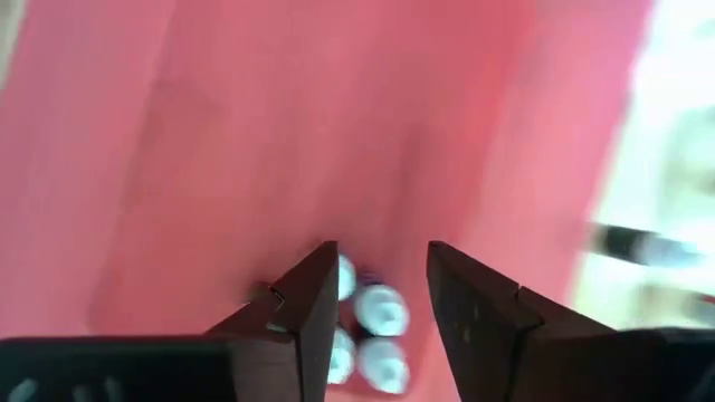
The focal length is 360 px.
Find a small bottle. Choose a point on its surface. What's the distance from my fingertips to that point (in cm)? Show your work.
Where the fingertips would meet: pixel (392, 264), depth ≈ 10.9 cm
Small bottle: pixel (383, 367), depth ≈ 14.5 cm
Ahead = object depth - fingertip depth = 14.5 - 10.9 = 3.6 cm
Right of the fingertips ≈ 0.0 cm
Down from the fingertips ≈ 4.8 cm
Distance = √(ahead² + right² + down²) = √(3.6² + 0.0² + 4.8²) = 6.0 cm
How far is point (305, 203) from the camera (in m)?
0.177
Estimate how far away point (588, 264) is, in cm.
21.4
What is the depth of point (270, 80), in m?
0.169
